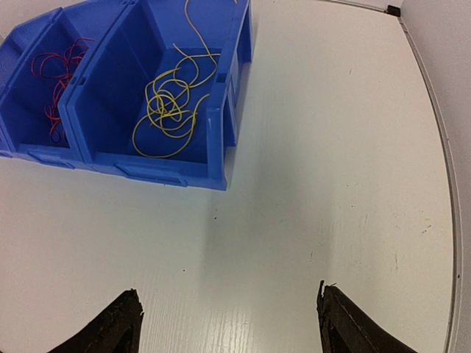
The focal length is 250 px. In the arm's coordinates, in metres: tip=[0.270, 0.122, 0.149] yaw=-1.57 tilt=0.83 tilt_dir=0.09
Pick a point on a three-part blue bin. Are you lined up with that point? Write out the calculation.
Three-part blue bin: pixel (135, 33)
Spot straight below the gripper: (243, 283)
Offset right in the picture ~ -0.122 m
Offset up in the picture ~ 0.280 m
Picture right, in the arm's axes = (cos(yaw), sin(yaw)) = (cos(-1.57), sin(-1.57)) = (0.001, -1.000)
Picture up, in the arm's axes = (-sin(yaw), cos(yaw)) = (1.000, 0.001)
Move = offset right * picture right + offset up * picture up = -0.122 * (0.001, -1.000) + 0.280 * (1.000, 0.001) = (0.280, 0.122) m
New position = tip + move = (0.270, 0.122) + (0.280, 0.122) = (0.550, 0.244) m
Distance to move = sqrt(0.280**2 + 0.122**2) = 0.305 m
Lined up (within 0.02 m)? 0.305 >= 0.02, so no
